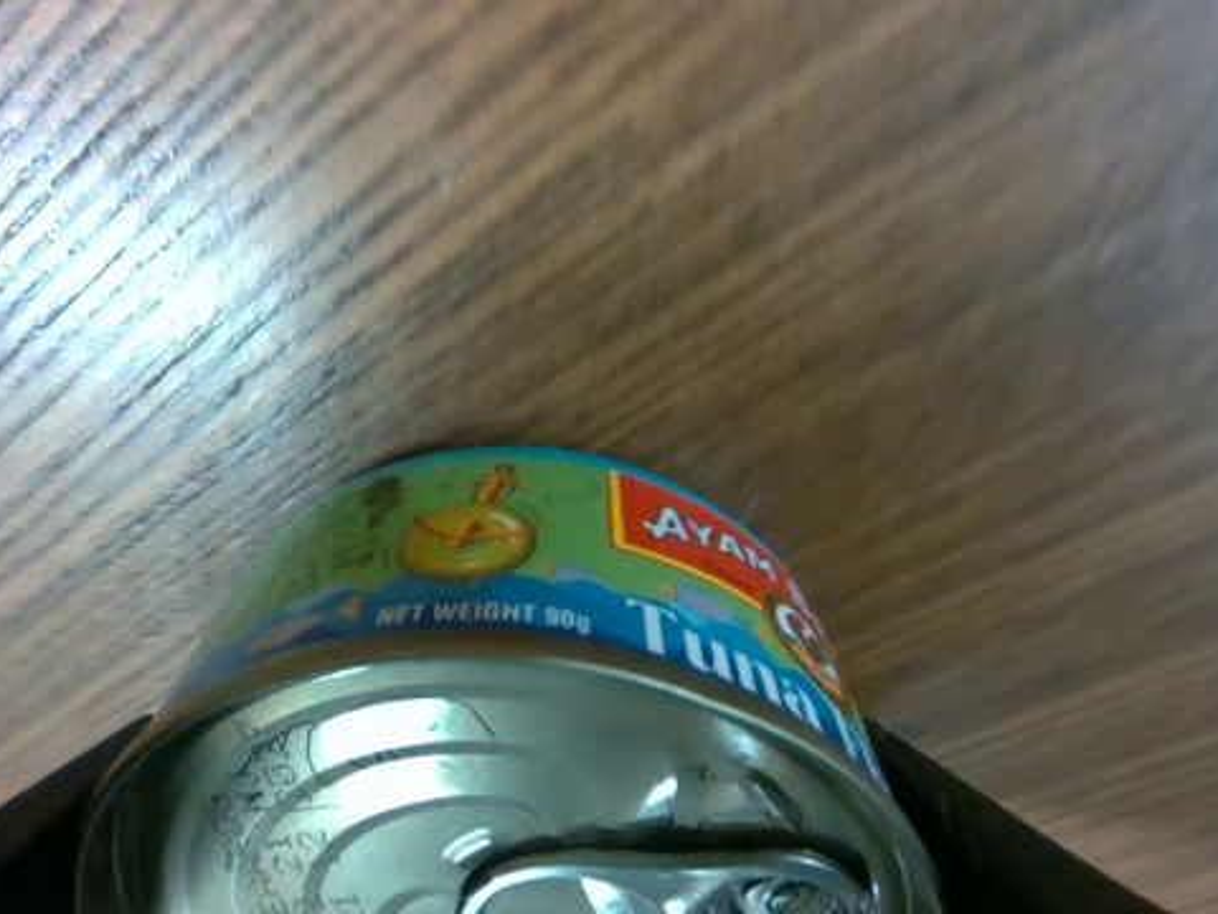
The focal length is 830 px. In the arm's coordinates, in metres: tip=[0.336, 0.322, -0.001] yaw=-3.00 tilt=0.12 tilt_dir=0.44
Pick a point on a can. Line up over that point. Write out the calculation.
Can: at (506, 714)
Spot straight below the gripper: (515, 698)
Error right in the image ≈ 0.003 m
Error up in the image ≈ 0.026 m
Image right, in the arm's axes = (cos(yaw), sin(yaw)) = (cos(-3.00), sin(-3.00)) = (-0.990, -0.141)
Image up, in the arm's axes = (-sin(yaw), cos(yaw)) = (0.141, -0.990)
Move = error right × image right + error up × image up = 0.003 × (-0.990, -0.141) + 0.026 × (0.141, -0.990) = (0.001, -0.026) m
Goal = tip + move = (0.336, 0.322) + (0.001, -0.026) = (0.337, 0.296) m
Distance to move = √(0.001² + (-0.026)²) = 0.026 m
Lined up before the move (within 0.02 m)? 0.026 ≥ 0.02, so no
